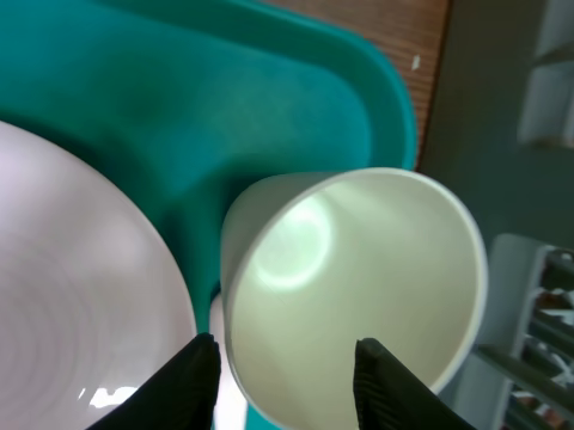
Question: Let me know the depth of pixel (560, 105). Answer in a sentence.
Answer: The estimated depth of pixel (560, 105) from the camera is 0.135 m.

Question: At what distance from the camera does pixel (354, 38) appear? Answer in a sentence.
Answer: By my estimate, pixel (354, 38) is 0.162 m from the camera.

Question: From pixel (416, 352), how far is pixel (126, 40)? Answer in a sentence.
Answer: Going straight from pixel (416, 352) to pixel (126, 40) covers 0.156 m.

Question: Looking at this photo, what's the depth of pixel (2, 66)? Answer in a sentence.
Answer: Pixel (2, 66) has a depth from the camera of 0.143 m.

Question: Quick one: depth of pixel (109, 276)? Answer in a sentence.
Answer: Pixel (109, 276) lies at roughly 0.158 m from the camera.

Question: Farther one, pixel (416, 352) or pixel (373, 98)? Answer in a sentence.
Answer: In this photo, of pixel (416, 352) and pixel (373, 98), the more distant one is pixel (373, 98).

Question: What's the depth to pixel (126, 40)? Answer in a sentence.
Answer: The distance from the camera to pixel (126, 40) comes out to 0.152 m.

